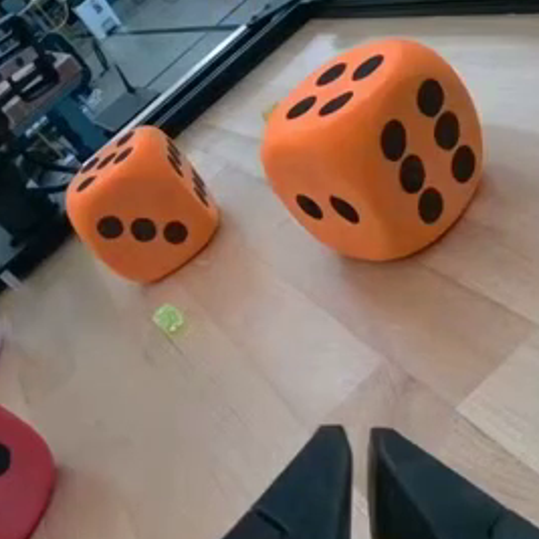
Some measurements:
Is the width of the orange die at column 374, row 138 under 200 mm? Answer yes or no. yes
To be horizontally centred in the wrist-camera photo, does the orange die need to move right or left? left
